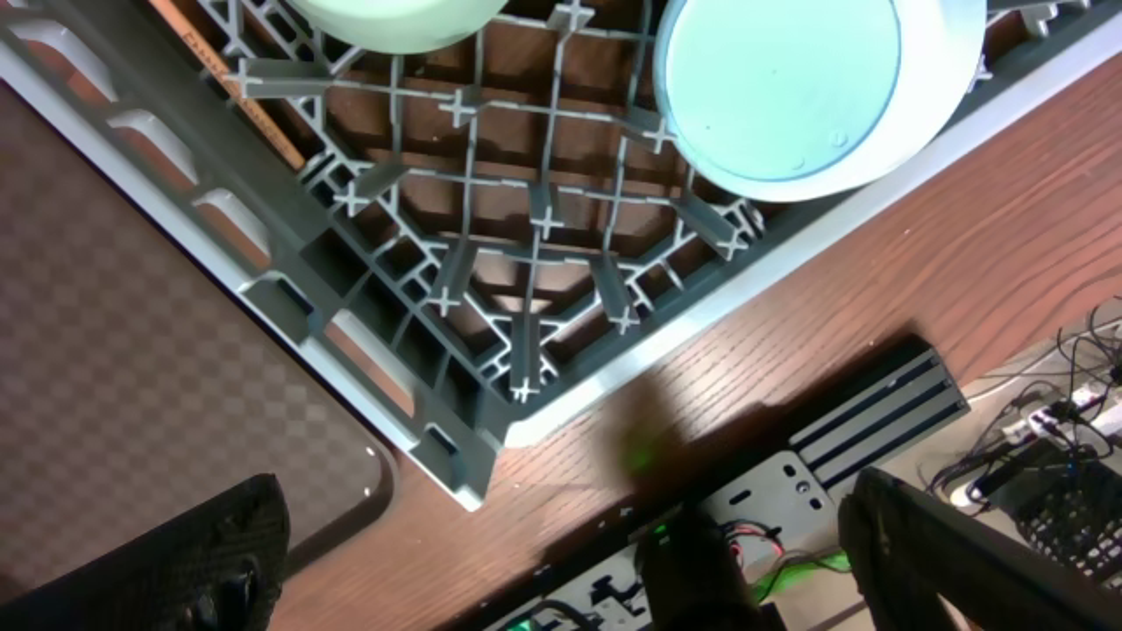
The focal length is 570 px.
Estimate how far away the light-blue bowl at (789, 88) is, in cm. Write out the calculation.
Physical span ≈ 10.6 cm
Opposite edges: (656, 101), (959, 101)
Span in pixels = 959 − 656 = 303 px
Depth = focal length × physical span / span in pixels = 570 × 10.6 / 303 = 19.9 cm
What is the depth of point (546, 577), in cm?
41.0
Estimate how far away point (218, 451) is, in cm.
36.2
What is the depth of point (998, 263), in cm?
33.6
